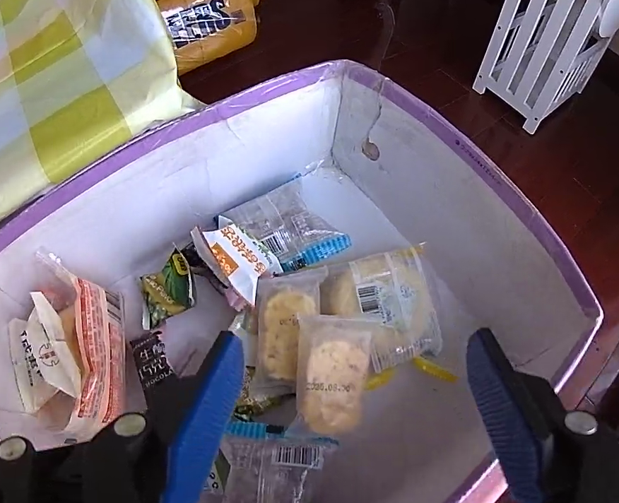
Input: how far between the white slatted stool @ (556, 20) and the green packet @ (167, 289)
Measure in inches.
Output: 38.2 inches
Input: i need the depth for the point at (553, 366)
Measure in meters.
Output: 0.211 meters
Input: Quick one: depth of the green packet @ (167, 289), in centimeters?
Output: 29.8 centimeters
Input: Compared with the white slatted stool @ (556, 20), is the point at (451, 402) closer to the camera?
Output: yes
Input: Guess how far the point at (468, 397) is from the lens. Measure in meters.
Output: 0.277 meters
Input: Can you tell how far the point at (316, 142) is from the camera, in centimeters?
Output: 34.2 centimeters
